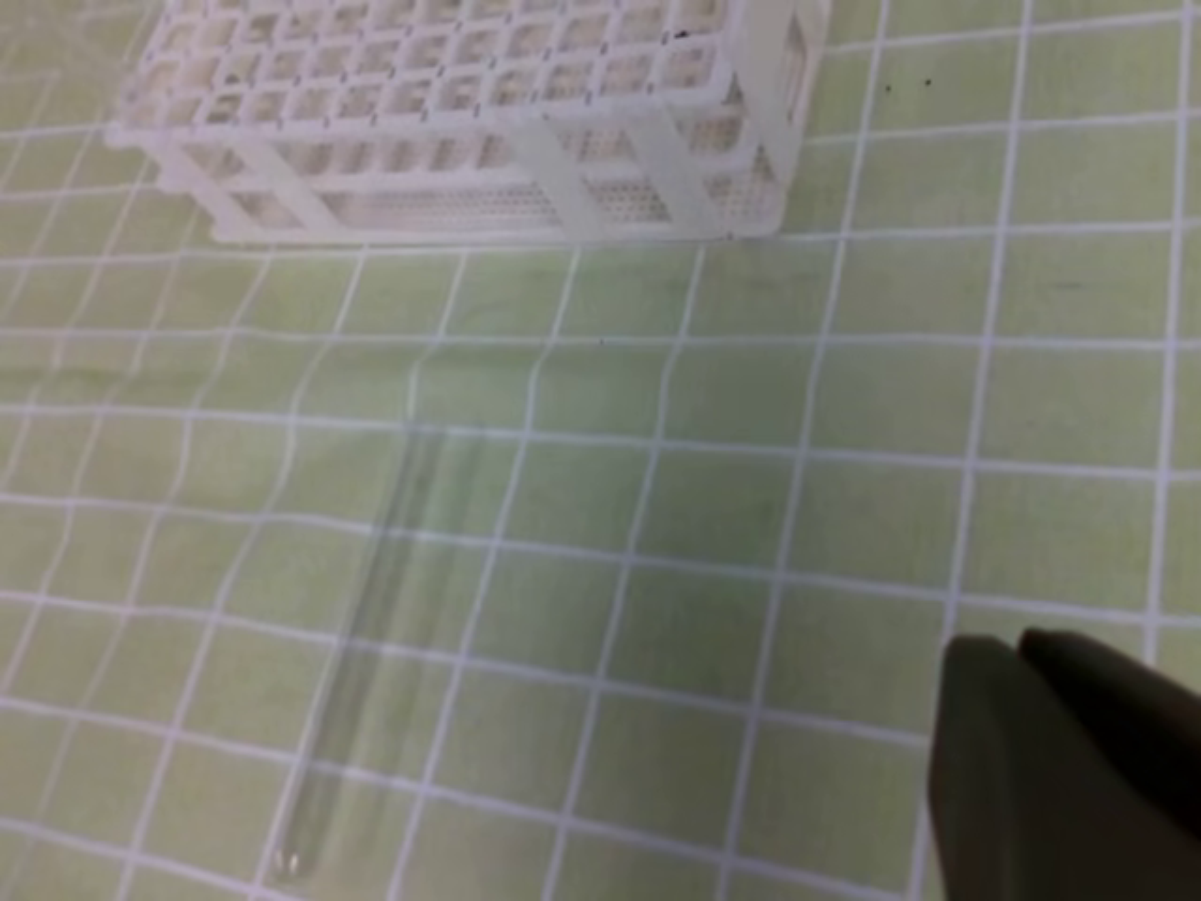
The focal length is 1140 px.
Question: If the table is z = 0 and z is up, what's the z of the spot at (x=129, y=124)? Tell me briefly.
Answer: Its height is 6.6 centimetres.

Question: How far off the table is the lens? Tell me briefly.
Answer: It's 30.2 centimetres up.

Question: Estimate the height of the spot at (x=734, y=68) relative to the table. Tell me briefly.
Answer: It's 6.4 centimetres up.

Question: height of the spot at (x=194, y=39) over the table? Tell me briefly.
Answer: Its height is 6.3 centimetres.

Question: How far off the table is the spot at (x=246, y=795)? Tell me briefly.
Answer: Its height is 0.0 centimetres.

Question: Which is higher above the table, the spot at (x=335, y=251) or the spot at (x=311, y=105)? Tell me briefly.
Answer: The spot at (x=311, y=105) is higher.

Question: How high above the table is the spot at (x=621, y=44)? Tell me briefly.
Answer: It's 6.4 centimetres up.

